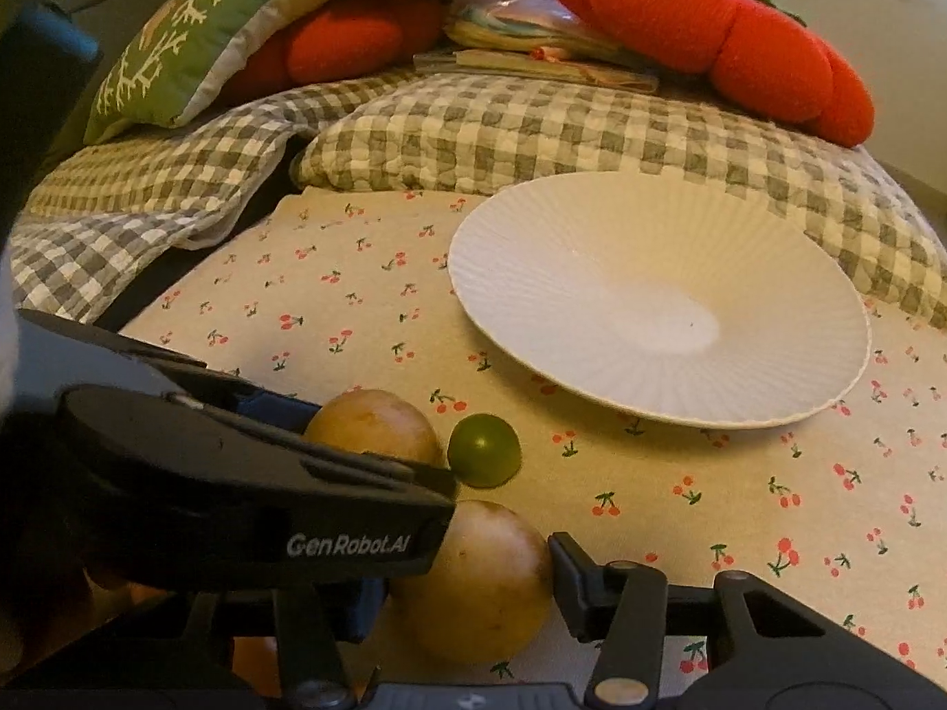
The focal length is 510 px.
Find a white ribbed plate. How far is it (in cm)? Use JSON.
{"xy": [611, 253], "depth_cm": 27.5}
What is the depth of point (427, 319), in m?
0.270
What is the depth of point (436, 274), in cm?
30.0
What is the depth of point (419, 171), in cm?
36.4
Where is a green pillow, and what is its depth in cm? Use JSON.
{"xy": [185, 48], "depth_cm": 33.9}
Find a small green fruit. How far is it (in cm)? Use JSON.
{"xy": [484, 450], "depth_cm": 18.7}
